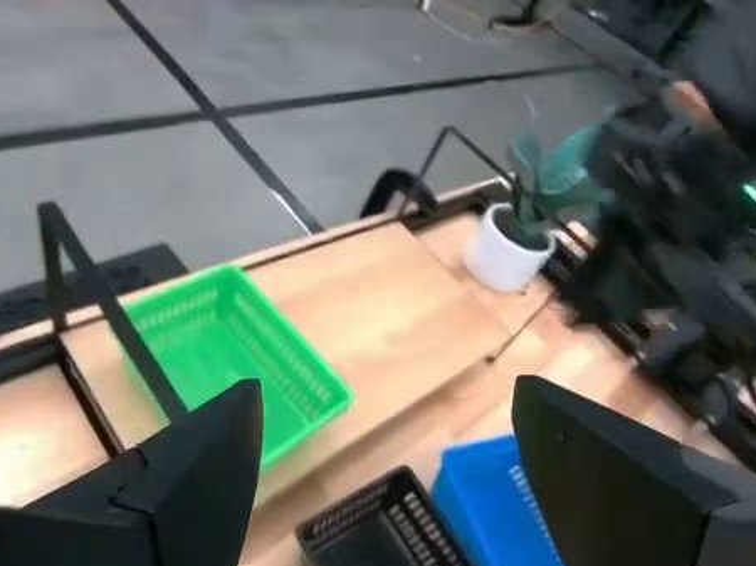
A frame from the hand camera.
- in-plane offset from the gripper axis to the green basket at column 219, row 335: Left 0.11 m, down 0.12 m.
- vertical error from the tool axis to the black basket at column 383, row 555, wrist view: Down 0.29 m.
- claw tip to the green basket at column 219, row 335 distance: 0.36 m.
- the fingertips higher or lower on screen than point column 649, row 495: Higher.
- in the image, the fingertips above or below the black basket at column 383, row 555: Above.
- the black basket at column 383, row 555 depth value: 0.45 m.
